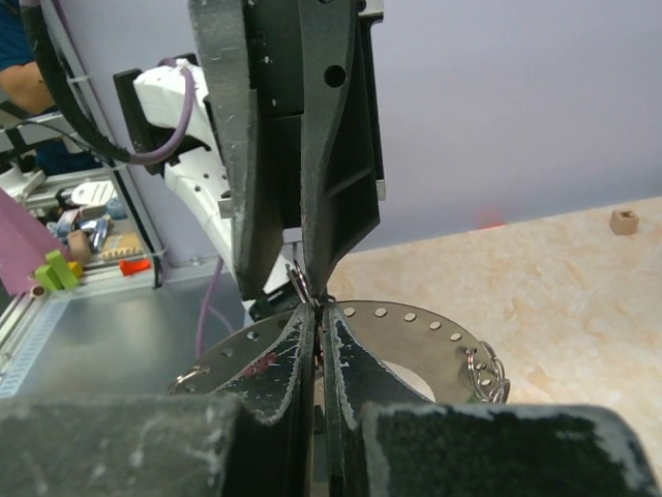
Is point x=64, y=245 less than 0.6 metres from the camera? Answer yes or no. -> no
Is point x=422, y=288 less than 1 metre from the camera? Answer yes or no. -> yes
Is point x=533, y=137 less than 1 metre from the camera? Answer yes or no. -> yes
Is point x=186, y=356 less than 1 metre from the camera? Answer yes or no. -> yes
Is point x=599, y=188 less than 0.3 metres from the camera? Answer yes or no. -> no
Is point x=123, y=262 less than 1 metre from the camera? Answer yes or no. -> yes
